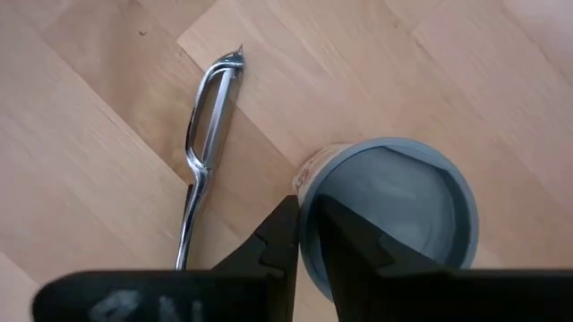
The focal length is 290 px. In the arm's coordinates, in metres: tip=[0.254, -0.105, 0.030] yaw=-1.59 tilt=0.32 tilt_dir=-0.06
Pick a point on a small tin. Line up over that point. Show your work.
Small tin: at (385, 210)
Where the gripper would land: (304, 192)
Error right in the image ≈ 0.030 m
Error up in the image ≈ -0.001 m
Image right, in the arm's axes = (cos(yaw), sin(yaw)) = (cos(-1.59), sin(-1.59)) = (-0.019, -1.000)
Image up, in the arm's axes = (-sin(yaw), cos(yaw)) = (1.000, -0.019)
Move = error right * image right + error up * image up = 0.030 * (-0.019, -1.000) + (-0.001) * (1.000, -0.019) = (-0.002, -0.030) m
Target = tip + move = (0.254, -0.105) + (-0.002, -0.030) = (0.252, -0.135) m
Length of the move = sqrt((-0.002)^2 + (-0.030)^2) = 0.030 m
Lined up already (within 0.02 m)? 0.030 >= 0.02, so no
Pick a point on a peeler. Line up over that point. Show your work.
Peeler: at (204, 134)
Where the gripper would land: (304, 192)
Error right in the image ≈ -0.052 m
Error up in the image ≈ 0.030 m
Image right, in the arm's axes = (cos(yaw), sin(yaw)) = (cos(-1.59), sin(-1.59)) = (-0.019, -1.000)
Image up, in the arm's axes = (-sin(yaw), cos(yaw)) = (1.000, -0.019)
Move = error right * image right + error up * image up = -0.052 * (-0.019, -1.000) + 0.030 * (1.000, -0.019) = (0.031, 0.051) m
Target = tip + move = (0.254, -0.105) + (0.031, 0.051) = (0.285, -0.054) m
Length of the move = sqrt(0.031^2 + 0.051^2) = 0.060 m
Lined up already (within 0.02 m)? 0.060 >= 0.02, so no
